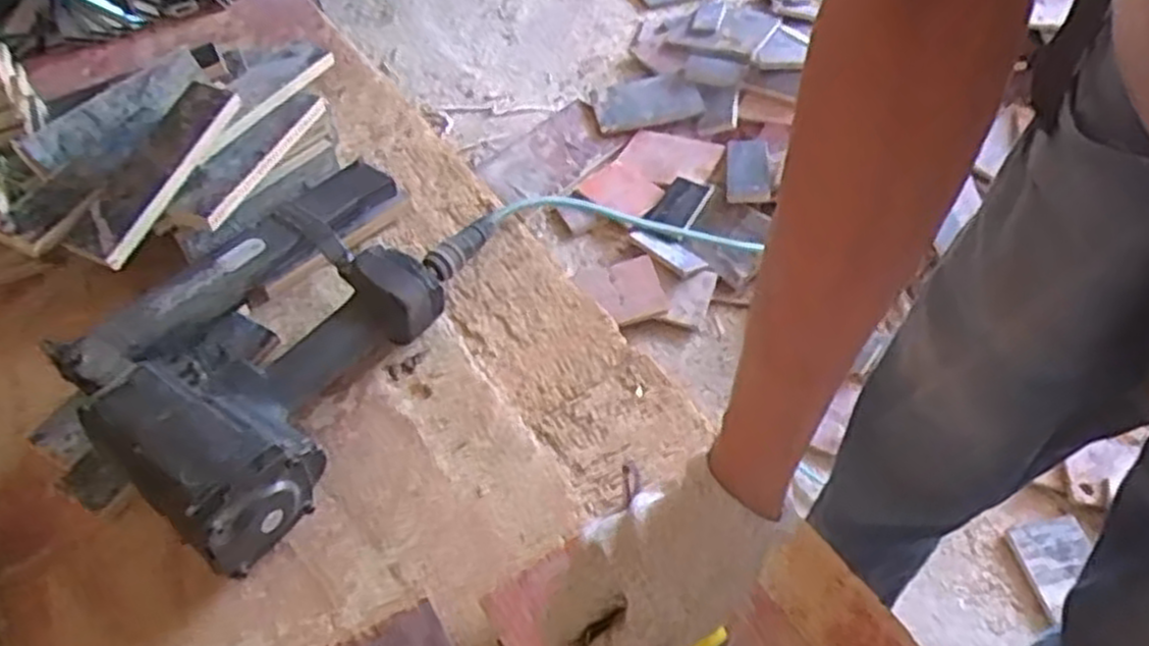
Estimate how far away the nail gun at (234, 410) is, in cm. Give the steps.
Edge pixels: (170, 522), (484, 222)
Actual size ≈ 32.8 cm
Apparent size = √((484 - 170)² + (522 - 222)²) = 434 px
Focal length ≈ 820 px
Distance from the camera = focal length × actual size / apparent size = 820 × 32.8 / 434 = 62.0 cm
